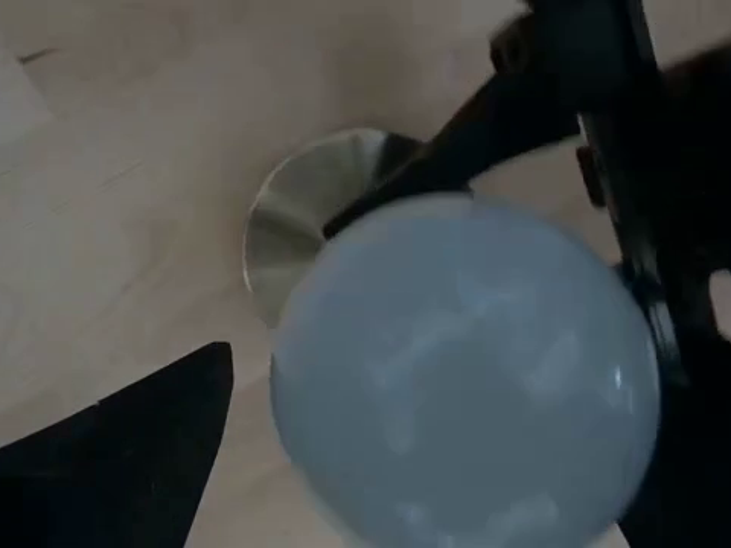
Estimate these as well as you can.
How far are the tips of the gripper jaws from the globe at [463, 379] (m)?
0.040 m
